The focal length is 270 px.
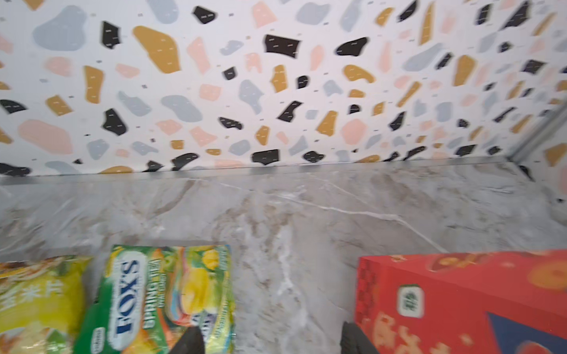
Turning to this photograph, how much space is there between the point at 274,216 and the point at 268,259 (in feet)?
0.236

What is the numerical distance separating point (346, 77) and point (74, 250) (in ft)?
1.455

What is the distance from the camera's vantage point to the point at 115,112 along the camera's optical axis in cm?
34.7

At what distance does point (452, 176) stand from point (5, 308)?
734 mm

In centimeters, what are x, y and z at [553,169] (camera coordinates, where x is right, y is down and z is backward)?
(62.6, -1.6, -64.2)

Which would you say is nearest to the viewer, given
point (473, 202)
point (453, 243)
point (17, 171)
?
point (17, 171)

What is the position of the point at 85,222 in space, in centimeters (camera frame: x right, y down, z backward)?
(-27.3, 5.9, -35.3)

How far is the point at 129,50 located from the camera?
0.304 metres

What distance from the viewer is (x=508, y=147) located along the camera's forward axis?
0.698m

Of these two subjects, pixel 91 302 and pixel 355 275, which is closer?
pixel 91 302

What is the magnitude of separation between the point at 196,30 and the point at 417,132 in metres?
0.462

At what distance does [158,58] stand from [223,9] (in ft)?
0.308

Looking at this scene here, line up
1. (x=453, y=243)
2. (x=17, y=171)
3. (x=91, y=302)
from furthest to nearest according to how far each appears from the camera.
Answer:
(x=453, y=243) > (x=17, y=171) > (x=91, y=302)

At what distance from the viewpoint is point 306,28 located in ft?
1.160

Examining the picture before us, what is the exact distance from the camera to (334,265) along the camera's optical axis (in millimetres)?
389

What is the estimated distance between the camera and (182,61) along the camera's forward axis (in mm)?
331

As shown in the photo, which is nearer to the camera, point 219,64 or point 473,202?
point 219,64

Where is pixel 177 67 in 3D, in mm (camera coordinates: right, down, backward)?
(-134, -128, -334)

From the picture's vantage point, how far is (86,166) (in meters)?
0.390

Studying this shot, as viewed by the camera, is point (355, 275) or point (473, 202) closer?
point (355, 275)

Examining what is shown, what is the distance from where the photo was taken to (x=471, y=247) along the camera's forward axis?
46.8 centimetres

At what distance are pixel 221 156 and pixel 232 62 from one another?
0.155 m

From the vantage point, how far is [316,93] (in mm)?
429
